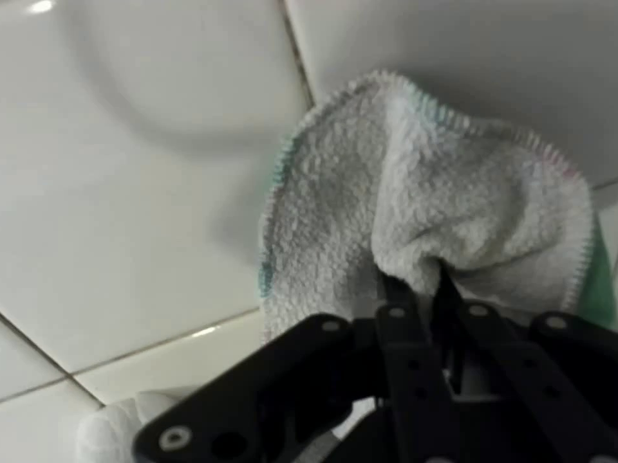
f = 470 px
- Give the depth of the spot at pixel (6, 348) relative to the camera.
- 16.0 cm.
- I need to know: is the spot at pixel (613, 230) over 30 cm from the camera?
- No.
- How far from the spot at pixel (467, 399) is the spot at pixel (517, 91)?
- 8.9 cm.
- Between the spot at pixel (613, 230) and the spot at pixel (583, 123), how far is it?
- 5.9 cm.
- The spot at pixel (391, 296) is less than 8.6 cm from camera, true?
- No.
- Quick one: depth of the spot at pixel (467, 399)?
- 9.5 cm.
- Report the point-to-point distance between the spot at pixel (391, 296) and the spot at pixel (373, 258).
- 1.9 cm.
